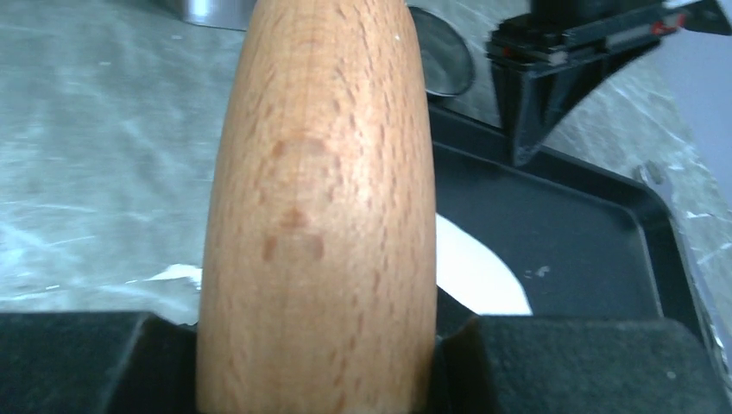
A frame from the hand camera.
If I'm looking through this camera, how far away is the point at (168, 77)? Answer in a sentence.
Looking through the camera, the point at (168, 77) is about 22.1 centimeters away.
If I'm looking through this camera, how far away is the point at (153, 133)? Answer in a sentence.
Looking through the camera, the point at (153, 133) is about 20.7 centimeters away.
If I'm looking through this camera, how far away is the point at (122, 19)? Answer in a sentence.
Looking through the camera, the point at (122, 19) is about 22.2 centimeters away.
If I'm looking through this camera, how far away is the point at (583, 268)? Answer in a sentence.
Looking through the camera, the point at (583, 268) is about 30.7 centimeters away.
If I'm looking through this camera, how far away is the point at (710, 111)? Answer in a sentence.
Looking through the camera, the point at (710, 111) is about 46.0 centimeters away.
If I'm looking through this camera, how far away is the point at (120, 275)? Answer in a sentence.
Looking through the camera, the point at (120, 275) is about 17.7 centimeters away.
